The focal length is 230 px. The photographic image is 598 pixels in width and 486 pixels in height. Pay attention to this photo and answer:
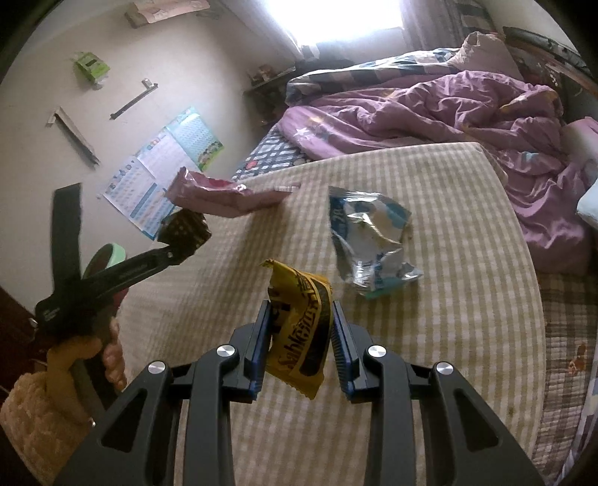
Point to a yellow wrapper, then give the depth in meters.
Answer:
(299,337), 0.101 meters

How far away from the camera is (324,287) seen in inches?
4.35

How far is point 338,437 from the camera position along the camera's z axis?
0.353 feet

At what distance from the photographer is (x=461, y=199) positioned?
16.6cm

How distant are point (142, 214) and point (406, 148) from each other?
1751 millimetres

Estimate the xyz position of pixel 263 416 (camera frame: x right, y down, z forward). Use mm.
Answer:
(-26, 119, 134)

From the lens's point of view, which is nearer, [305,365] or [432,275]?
[305,365]

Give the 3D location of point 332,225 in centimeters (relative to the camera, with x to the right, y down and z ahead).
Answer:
(2.5, -2.0, 17.4)

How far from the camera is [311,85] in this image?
1.29 m

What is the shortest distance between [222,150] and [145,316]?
2.16 metres

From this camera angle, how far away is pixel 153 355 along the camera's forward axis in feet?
0.71

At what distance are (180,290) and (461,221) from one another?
12.29 inches

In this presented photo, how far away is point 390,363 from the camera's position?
0.07 metres

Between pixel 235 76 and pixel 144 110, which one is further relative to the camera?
pixel 235 76

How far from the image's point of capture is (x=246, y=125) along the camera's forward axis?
2.27 metres

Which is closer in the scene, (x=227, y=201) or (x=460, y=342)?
(x=460, y=342)

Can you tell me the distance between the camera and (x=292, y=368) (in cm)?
10.0

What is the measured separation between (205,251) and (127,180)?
1578mm
